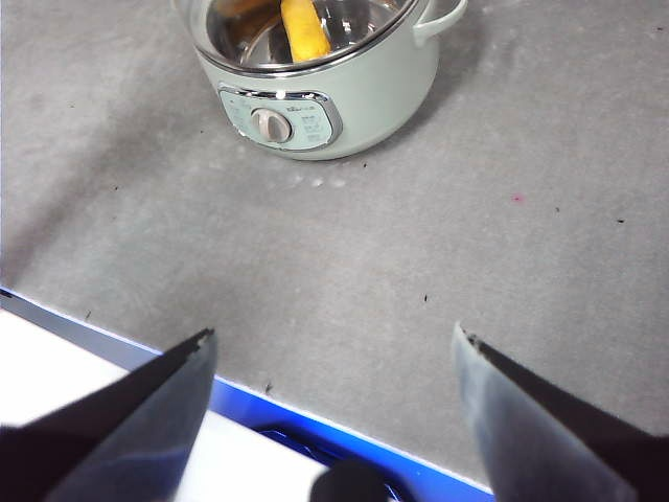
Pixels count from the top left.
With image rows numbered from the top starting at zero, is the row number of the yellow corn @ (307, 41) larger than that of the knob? No.
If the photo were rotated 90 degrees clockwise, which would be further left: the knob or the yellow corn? The knob.
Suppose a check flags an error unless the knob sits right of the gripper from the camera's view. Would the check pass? No.
